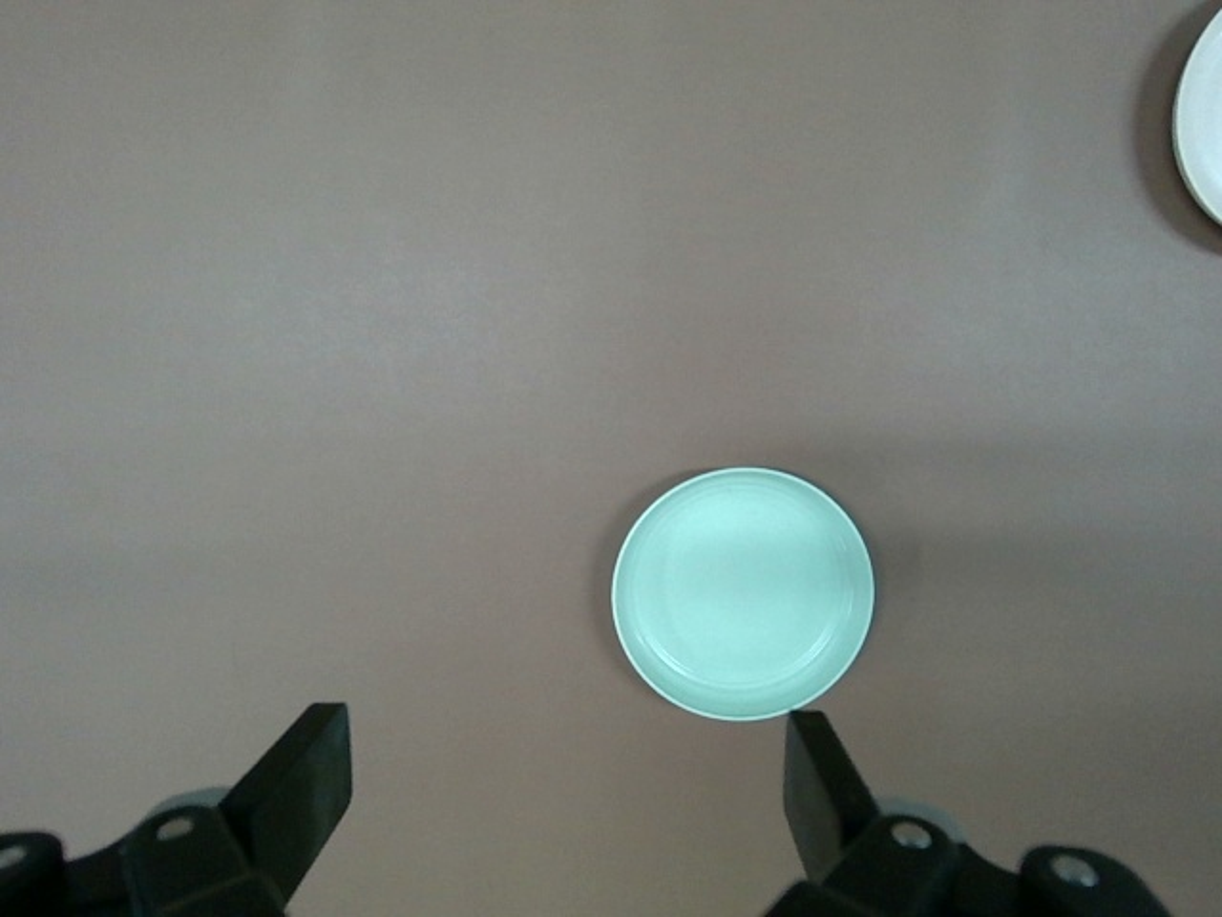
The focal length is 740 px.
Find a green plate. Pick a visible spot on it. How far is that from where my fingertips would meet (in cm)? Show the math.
Where the fingertips would meet: pixel (570, 746), depth ≈ 16.4 cm
Green plate: pixel (745, 577), depth ≈ 58.1 cm
Forward = object depth − fingertip depth = 58.1 − 16.4 = 41.7 cm
Right of the fingertips ≈ 11.1 cm
Down from the fingertips ≈ 2.5 cm
Straight-line distance = √(forward² + right² + down²) = √(41.7² + 11.1² + 2.5²) = 43.2 cm
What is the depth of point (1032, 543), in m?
0.580
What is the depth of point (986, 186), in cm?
54.9
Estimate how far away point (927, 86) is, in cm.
54.1
